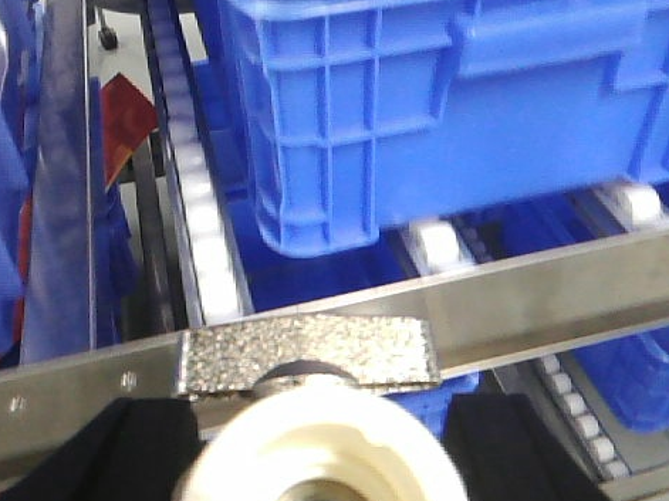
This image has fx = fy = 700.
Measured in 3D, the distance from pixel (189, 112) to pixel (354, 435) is 20.1 inches.
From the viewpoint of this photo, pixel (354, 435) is 3.8 inches away.
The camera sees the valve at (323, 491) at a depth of 3.8 inches.
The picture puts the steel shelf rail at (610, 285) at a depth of 18.6 inches.
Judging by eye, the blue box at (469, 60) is 14.1 inches from the camera.
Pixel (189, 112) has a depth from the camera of 22.6 inches.
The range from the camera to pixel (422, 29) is 13.6 inches.
